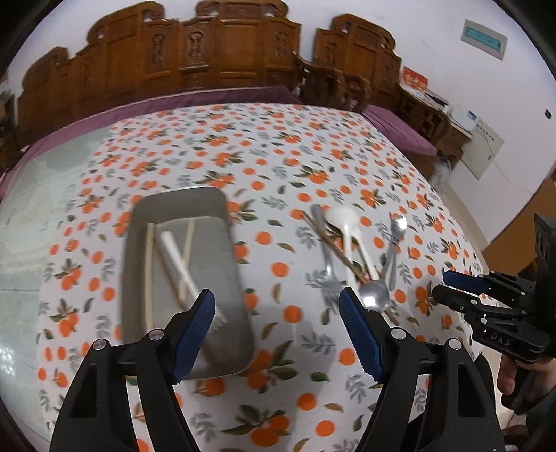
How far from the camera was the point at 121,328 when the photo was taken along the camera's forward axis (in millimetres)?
137

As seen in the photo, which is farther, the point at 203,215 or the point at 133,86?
the point at 133,86

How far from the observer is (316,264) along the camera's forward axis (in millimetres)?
269

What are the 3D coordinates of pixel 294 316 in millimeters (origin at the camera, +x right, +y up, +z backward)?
(19, -89, -226)

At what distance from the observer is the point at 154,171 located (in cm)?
33.1

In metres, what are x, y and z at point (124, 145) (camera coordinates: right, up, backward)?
(-0.366, 0.218, -0.379)

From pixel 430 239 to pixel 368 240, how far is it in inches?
6.12

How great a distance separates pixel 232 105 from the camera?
0.545 m

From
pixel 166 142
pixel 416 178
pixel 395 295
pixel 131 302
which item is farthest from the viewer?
pixel 416 178

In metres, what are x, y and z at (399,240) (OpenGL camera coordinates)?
(0.202, -0.007, -0.316)

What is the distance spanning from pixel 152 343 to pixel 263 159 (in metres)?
0.372

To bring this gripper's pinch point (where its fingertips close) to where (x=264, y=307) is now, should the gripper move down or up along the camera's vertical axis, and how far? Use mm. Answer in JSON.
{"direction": "down", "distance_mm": 44}

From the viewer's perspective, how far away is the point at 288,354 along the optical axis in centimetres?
20.0

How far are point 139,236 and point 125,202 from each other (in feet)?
0.359

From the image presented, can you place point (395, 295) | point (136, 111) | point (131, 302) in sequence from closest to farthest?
point (131, 302) → point (395, 295) → point (136, 111)

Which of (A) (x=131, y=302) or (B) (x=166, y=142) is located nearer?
(A) (x=131, y=302)

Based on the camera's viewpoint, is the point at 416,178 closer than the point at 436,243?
No

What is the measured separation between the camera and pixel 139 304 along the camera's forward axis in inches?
7.57

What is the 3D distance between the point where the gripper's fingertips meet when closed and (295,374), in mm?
124

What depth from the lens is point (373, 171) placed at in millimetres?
427

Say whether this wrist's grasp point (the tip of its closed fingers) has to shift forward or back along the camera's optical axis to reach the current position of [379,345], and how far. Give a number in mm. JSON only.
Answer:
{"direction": "back", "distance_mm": 60}

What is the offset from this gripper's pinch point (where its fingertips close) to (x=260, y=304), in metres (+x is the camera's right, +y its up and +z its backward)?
(-0.019, -0.041, -0.098)

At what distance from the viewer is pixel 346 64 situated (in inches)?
39.37

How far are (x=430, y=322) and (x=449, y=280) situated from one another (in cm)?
9.7

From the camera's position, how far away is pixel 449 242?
33.9cm

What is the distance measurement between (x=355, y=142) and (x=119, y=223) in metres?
0.559

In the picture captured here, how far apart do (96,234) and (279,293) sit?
0.290 meters
